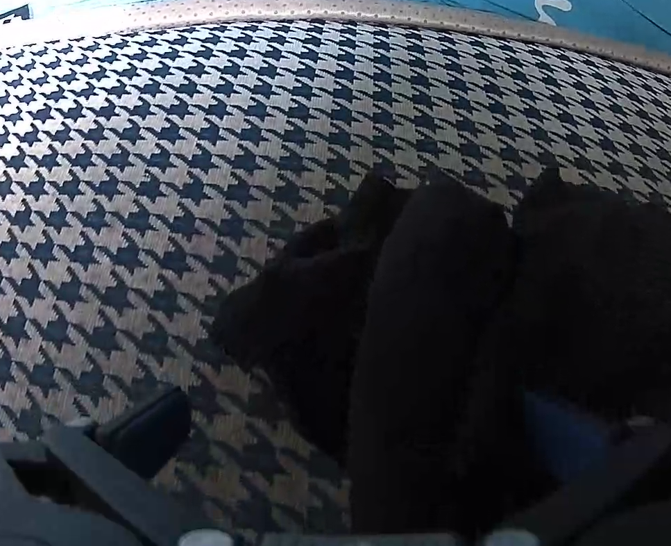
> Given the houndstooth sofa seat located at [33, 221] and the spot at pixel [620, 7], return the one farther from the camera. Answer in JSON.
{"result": "spot at pixel [620, 7]"}
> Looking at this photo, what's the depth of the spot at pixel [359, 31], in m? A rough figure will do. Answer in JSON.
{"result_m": 0.36}
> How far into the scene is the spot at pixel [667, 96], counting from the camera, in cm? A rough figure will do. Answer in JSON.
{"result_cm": 34}
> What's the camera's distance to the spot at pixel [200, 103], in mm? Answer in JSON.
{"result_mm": 298}
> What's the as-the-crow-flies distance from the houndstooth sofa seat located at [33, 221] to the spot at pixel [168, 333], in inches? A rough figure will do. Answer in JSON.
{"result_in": 4}
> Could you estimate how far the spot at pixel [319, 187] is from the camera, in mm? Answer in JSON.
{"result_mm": 261}
